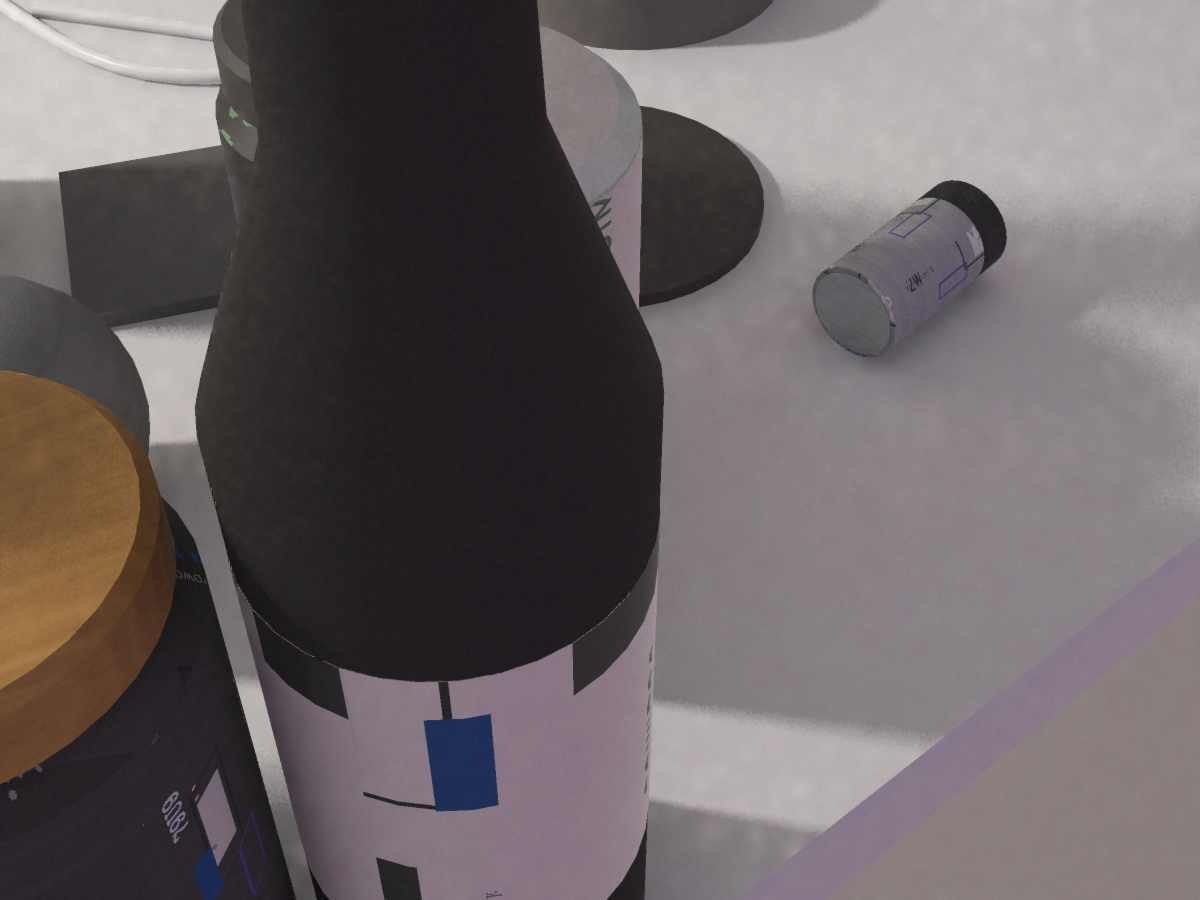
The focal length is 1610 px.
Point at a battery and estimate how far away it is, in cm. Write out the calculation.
Position in the image: (909, 268)
Opposite edges: (827, 332), (994, 205)
Size in pixels = √((994 − 827)² + (332 − 205)²) = 210 px
Real size ≈ 5.5 cm
Distance from the camera = focal length × real size / size in pixels = 1610 × 5.5 / 210 = 42.2 cm
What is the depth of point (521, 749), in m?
0.217
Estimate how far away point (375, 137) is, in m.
0.161
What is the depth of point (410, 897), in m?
0.244
